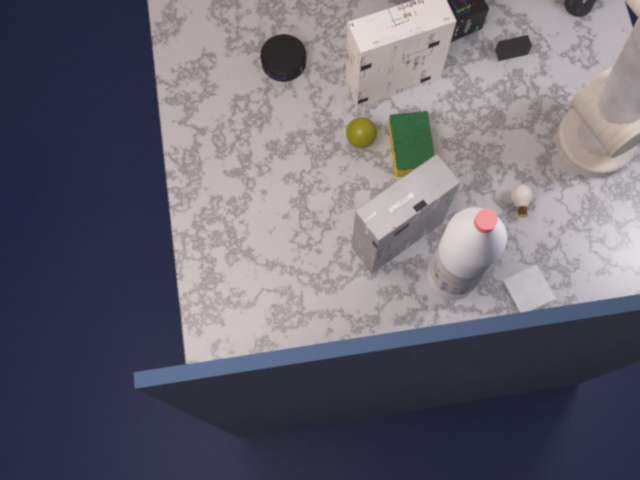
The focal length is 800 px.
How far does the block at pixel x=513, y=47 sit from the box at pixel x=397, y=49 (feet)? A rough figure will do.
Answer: 1 ft
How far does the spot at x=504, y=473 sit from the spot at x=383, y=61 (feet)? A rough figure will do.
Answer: 4 ft
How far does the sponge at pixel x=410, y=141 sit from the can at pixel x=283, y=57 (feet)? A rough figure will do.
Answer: 1 ft
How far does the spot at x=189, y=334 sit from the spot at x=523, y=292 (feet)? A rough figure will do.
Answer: 2 ft
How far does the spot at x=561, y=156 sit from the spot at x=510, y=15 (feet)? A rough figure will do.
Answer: 1 ft
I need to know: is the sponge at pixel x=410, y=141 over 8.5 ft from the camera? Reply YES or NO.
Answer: NO
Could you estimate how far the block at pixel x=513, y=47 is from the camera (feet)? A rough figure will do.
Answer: 5 ft
